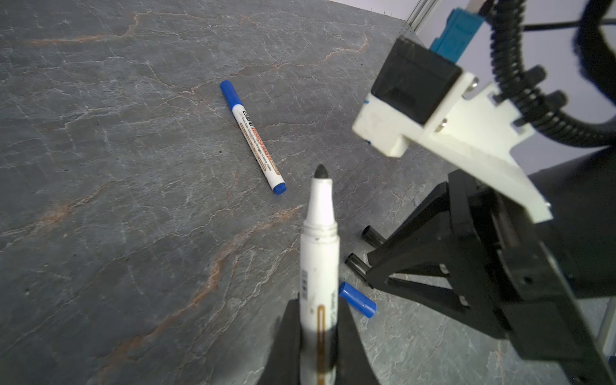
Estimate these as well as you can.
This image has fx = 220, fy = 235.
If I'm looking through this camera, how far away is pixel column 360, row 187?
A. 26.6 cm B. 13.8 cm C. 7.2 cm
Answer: A
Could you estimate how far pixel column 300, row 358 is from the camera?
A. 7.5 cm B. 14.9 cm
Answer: A
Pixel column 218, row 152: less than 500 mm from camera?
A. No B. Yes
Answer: B
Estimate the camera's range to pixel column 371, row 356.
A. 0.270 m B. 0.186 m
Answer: B
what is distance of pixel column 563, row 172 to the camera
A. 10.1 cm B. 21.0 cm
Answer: A
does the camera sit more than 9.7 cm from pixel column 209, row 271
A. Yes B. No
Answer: A
